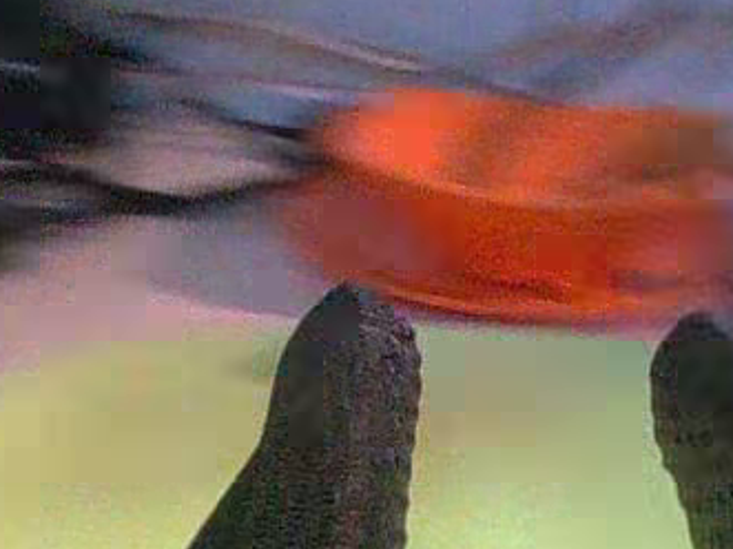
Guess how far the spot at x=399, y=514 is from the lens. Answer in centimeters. 8.0 cm
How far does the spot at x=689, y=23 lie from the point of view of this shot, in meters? 0.509 m
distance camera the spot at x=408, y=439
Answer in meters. 0.088 m
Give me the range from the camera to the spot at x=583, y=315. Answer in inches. 14.2 in
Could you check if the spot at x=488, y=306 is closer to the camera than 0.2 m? no
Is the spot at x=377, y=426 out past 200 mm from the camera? no
